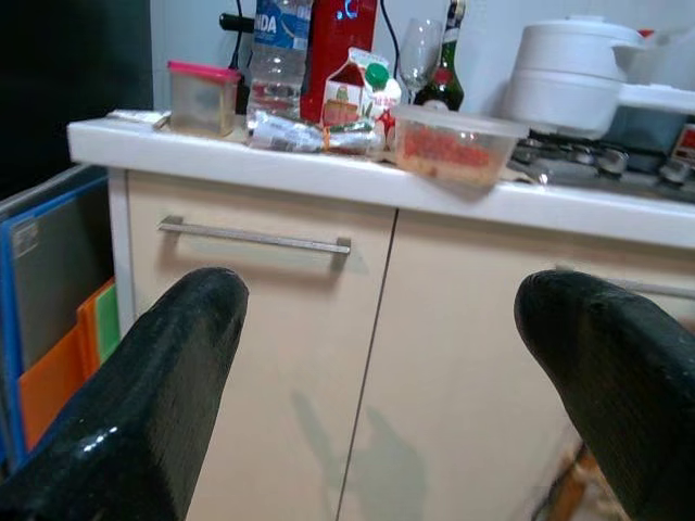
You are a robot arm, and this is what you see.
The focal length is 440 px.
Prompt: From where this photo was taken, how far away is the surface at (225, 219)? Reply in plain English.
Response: The camera is 0.47 m from the surface at (225, 219).

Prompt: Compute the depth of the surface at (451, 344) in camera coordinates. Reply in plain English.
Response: It's 0.52 m away.

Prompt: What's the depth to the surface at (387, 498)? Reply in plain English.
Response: Roughly 0.63 m.

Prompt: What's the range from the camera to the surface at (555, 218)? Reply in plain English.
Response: It's 0.45 m away.

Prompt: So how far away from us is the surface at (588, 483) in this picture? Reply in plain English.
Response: 0.56 m.

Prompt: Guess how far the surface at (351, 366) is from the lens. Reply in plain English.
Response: Roughly 0.54 m from the viewpoint.

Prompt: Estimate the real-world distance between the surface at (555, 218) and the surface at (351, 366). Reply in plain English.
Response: That's roughly 0.28 m.

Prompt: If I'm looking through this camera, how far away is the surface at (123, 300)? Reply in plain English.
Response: It's roughly 0.51 m from the lens.

